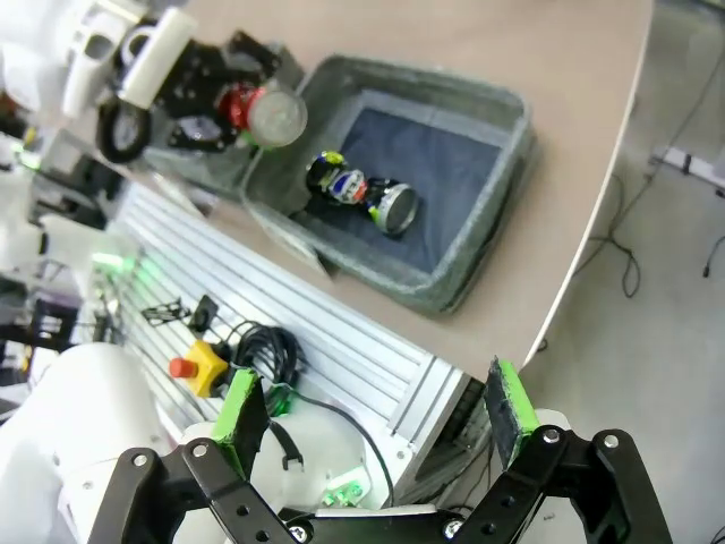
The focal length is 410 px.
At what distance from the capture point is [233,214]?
606 millimetres

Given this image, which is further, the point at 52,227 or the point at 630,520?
the point at 52,227

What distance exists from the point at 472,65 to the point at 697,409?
1.153m

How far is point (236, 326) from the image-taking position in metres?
0.736

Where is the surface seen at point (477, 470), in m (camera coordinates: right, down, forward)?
(0.348, 0.581, 1.133)

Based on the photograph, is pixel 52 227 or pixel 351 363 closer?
pixel 351 363

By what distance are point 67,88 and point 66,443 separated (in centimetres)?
29.6

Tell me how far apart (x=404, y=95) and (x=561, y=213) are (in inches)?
9.47

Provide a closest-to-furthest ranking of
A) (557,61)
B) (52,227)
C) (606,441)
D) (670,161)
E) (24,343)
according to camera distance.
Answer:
(606,441), (557,61), (24,343), (52,227), (670,161)

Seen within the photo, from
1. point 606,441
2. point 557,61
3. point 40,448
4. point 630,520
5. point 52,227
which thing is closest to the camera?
point 630,520

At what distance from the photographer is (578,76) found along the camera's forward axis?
0.400 m

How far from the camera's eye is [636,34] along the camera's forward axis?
370 mm

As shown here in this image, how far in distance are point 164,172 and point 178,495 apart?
2.190 feet

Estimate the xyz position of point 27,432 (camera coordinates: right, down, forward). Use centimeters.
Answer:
(-28.8, 13.1, 25.2)

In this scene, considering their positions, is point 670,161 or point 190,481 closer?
point 190,481

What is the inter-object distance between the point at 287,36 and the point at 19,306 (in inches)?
103.35

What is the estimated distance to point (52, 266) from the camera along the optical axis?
207.0 cm

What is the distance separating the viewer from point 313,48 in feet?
2.032

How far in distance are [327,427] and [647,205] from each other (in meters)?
1.199

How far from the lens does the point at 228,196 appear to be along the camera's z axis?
592 millimetres

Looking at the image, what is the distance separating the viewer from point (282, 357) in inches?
24.84

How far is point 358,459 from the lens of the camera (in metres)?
0.528

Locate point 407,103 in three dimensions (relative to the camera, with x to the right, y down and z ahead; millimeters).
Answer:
(55, -222, 486)
